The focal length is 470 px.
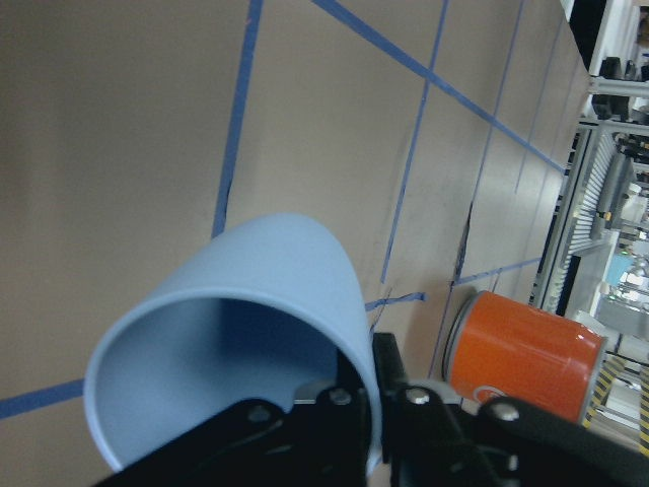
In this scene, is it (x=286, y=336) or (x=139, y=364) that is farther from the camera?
(x=286, y=336)

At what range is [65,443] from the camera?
24.8 centimetres

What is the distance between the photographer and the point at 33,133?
19.6 centimetres

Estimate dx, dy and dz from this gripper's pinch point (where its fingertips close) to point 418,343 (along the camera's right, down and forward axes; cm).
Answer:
(10.6, 10.2, 49.6)

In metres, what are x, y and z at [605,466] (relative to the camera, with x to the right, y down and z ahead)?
(0.050, 0.041, 0.086)

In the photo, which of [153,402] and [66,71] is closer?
[153,402]

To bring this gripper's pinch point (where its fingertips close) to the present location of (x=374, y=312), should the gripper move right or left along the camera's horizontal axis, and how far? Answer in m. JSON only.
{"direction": "right", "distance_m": 0.034}

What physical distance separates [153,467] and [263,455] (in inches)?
0.85

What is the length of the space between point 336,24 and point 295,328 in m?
0.229

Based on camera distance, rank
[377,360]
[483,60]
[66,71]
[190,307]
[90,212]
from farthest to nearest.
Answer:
[483,60], [90,212], [66,71], [190,307], [377,360]

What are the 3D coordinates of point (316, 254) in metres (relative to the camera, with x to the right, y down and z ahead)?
(-0.005, 0.004, 0.161)

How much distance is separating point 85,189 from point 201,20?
0.342 feet

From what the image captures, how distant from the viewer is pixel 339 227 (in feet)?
1.343

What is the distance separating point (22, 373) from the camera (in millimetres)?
219

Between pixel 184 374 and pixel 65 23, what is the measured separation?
0.494ft

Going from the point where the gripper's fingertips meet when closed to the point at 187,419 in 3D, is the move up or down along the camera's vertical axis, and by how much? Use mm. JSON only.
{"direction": "down", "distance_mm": 21}

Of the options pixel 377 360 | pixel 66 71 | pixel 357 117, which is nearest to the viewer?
pixel 377 360

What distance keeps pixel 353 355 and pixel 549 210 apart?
120.9cm

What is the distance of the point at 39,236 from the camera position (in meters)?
0.209

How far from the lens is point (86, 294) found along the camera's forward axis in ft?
0.771

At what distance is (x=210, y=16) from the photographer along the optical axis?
24.8 centimetres

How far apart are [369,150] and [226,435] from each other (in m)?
0.342

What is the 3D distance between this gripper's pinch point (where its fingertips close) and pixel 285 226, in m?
0.055

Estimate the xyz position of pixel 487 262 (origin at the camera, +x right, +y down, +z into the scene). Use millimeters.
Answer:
(272, 36, 837)

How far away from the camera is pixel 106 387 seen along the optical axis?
0.435ft

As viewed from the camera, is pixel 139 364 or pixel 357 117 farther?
pixel 357 117

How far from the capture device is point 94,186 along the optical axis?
0.223 m
